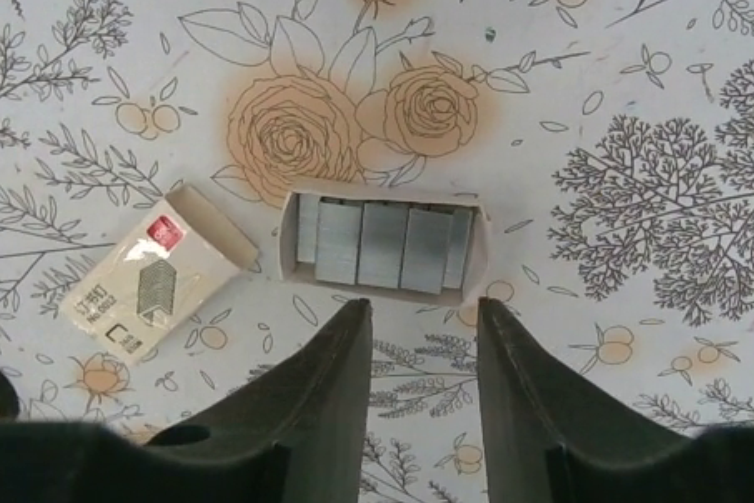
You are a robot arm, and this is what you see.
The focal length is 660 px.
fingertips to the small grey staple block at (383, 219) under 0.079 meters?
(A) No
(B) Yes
(B) Yes
